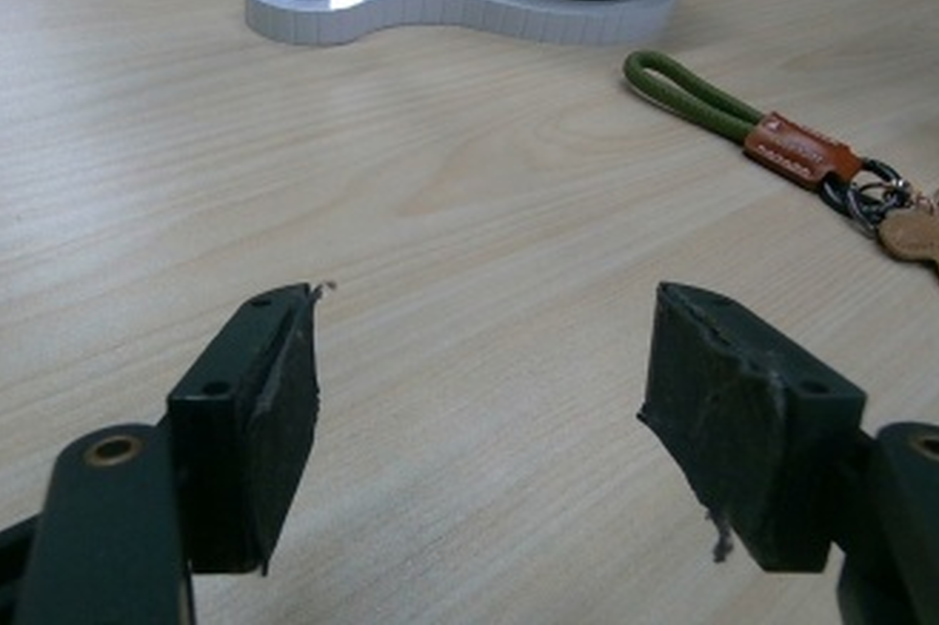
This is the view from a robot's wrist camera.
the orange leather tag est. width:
2.2cm
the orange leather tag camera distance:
23.8cm
